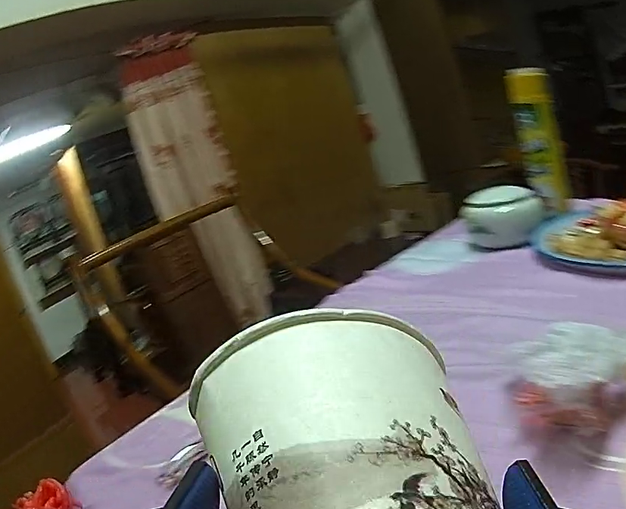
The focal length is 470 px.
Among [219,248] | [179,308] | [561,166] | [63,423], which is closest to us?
[561,166]

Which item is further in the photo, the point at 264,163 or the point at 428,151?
the point at 428,151

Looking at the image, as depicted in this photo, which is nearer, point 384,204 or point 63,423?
point 63,423

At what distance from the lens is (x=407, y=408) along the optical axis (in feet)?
0.356

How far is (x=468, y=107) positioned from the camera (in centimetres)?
238.2

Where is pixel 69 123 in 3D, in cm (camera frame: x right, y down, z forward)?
(-174.0, -100.4, 293.8)

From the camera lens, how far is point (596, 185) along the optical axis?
2097mm

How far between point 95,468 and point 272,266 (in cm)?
183.4

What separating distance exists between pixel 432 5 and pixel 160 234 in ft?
6.489

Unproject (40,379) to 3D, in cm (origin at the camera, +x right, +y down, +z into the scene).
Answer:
(-104.4, 41.3, 150.2)

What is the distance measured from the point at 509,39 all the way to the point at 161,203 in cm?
268.0

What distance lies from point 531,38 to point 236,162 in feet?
13.860

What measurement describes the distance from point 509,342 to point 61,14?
1780 mm

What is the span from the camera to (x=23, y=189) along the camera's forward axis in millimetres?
4577

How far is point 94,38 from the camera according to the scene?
1.699 meters

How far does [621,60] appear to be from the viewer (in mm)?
3978

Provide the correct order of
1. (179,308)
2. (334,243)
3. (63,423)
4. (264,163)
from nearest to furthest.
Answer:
(179,308)
(63,423)
(264,163)
(334,243)

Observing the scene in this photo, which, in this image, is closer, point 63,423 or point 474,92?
point 63,423

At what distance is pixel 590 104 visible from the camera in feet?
14.438

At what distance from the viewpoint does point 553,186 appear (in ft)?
2.362

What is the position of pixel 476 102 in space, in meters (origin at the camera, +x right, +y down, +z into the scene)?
(0.897, -0.903, 2.466)

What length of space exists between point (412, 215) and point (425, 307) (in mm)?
2046

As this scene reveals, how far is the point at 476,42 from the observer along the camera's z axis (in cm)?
258.2
